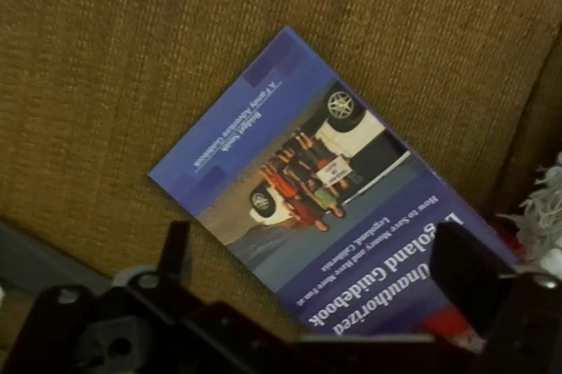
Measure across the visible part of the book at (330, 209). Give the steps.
True size ≈ 26.1 cm
Endpoints: (217, 100), (462, 336)
Size in pixels = √((462 − 217)² + (336 − 100)²) = 340 px
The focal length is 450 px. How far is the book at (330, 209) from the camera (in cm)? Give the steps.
Depth = focal length × true size ÷ size in pixels = 450 × 26.1 ÷ 340 = 34.5 cm
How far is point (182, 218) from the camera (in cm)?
37.0
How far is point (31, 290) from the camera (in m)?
0.376
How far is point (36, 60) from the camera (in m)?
0.347
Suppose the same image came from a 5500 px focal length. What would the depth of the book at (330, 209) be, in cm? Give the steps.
Depth = focal length × true size ÷ size in pixels = 5500 × 26.1 ÷ 340 = 422.2 cm
